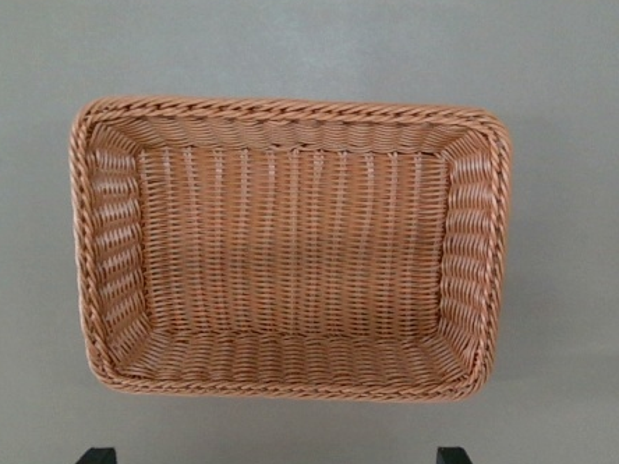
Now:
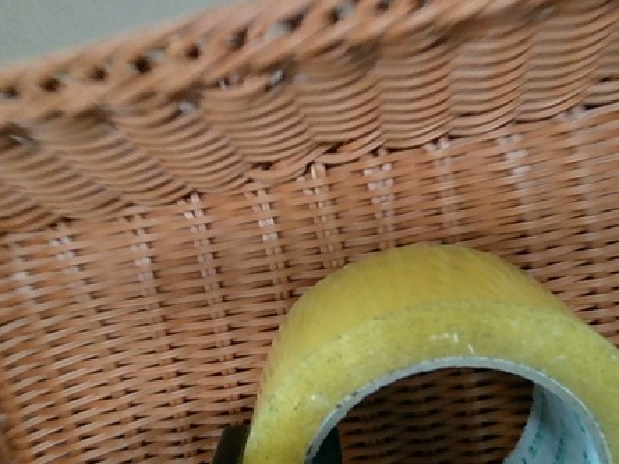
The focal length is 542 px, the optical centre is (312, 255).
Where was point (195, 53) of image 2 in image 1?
[270, 110]
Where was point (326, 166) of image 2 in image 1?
[300, 150]
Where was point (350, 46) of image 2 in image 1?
[316, 120]
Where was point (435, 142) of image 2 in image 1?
[341, 152]
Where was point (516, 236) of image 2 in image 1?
[363, 193]
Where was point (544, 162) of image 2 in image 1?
[379, 169]
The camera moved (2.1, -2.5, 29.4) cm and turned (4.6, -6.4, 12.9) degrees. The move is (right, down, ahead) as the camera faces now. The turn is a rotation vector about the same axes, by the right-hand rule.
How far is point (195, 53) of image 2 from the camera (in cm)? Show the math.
Match in image 1: (270, 110)
Lens distortion: small
Without the rotation = (270, 110) rotated by (-4.6, 6.4, -12.9) degrees = (305, 162)
Shift in x = 305 − 195 = 110 px
Pixels from centre = 305 − 312 = -7 px
Depth = (focal length × move right − pixels from centre × move ahead) ÷ shift = (542 × 2.1 − (-7) × 29.4) ÷ 110 = (1138.2 − (-205.8)) ÷ 110 = 1344 ÷ 110 = 12.2 cm
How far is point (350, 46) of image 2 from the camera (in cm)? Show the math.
Match in image 1: (316, 120)
Lens distortion: small
Without the rotation = (316, 120) rotated by (-4.6, 6.4, -12.9) degrees = (351, 160)
Shift in y = 160 − 46 = 114 px
Pixels from centre = 160 − 255 = -95 px
Depth = (focal length × move down − pixels from centre × move ahead) ÷ shift = (542 × (-2.5) − (-95) × 29.4) ÷ 114 = (-1355 − (-2793)) ÷ 114 = 1438 ÷ 114 = 12.6 cm
